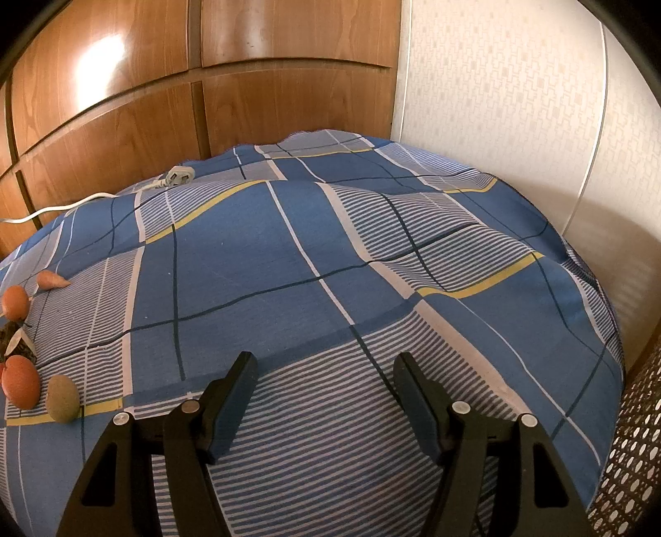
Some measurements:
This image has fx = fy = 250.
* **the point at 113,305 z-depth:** 136 millimetres
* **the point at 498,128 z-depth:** 263 millimetres
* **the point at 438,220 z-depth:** 169 millimetres
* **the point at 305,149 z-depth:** 353 millimetres
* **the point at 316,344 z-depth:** 126 millimetres
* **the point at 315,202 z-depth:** 183 millimetres
